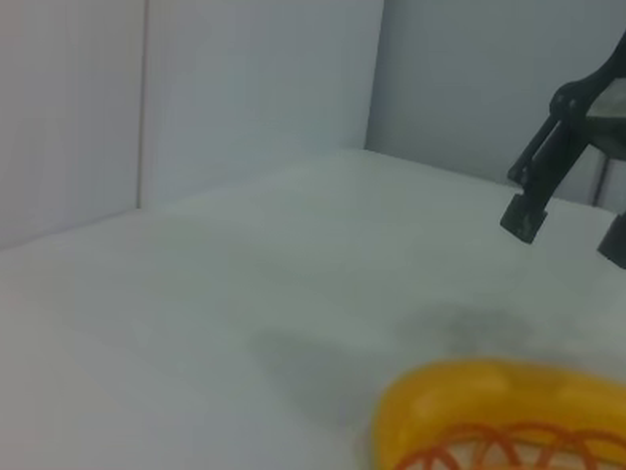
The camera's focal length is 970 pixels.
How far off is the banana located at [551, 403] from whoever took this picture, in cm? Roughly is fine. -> 47
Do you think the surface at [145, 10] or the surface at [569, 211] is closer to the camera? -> surface at [145, 10]
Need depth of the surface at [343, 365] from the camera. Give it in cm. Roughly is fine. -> 55
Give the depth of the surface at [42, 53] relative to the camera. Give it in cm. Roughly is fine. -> 63
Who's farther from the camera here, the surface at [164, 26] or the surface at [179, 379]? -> surface at [164, 26]
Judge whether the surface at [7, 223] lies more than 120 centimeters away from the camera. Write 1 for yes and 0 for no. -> 0
